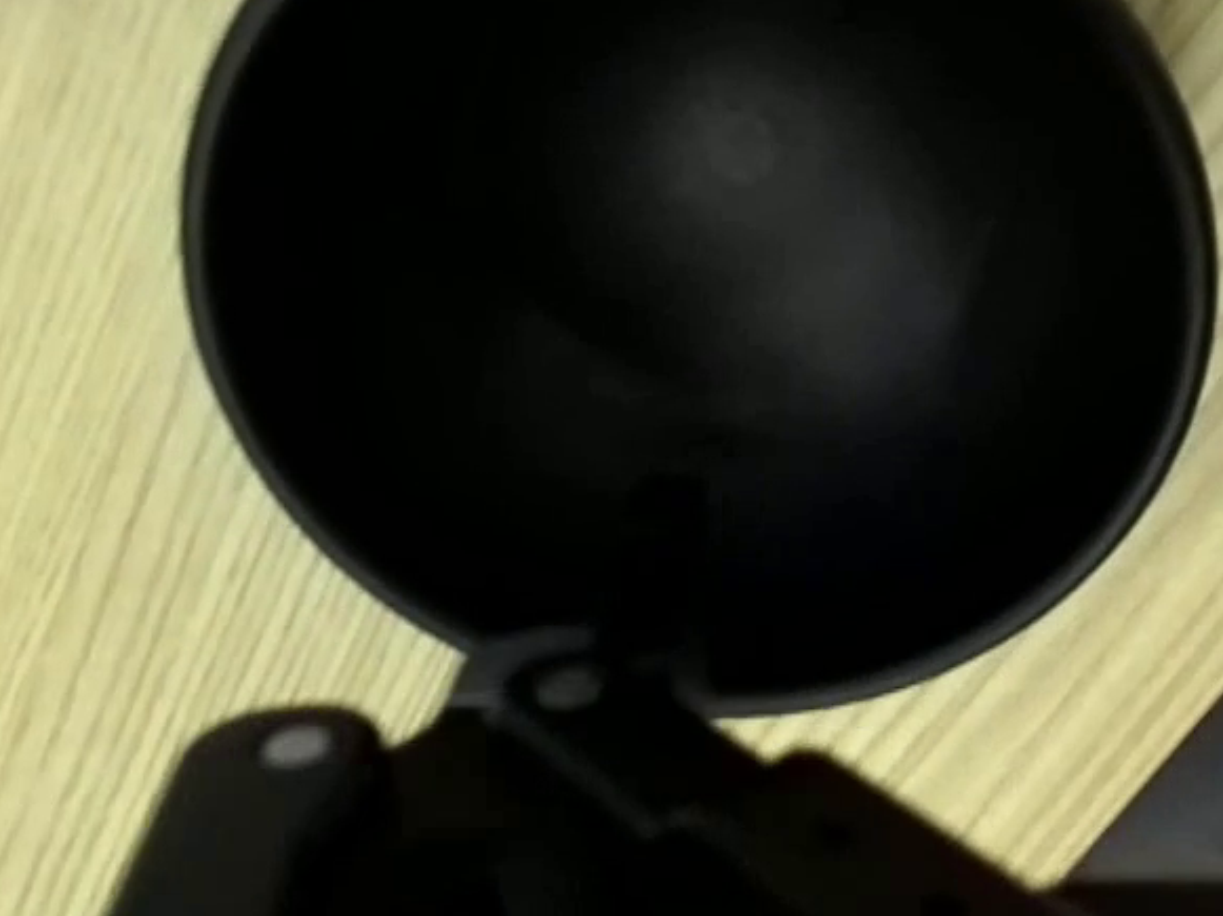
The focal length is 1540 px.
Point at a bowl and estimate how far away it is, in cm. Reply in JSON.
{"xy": [706, 239], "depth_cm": 22.9}
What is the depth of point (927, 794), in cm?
30.2
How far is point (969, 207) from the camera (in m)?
0.219
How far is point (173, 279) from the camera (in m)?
0.251
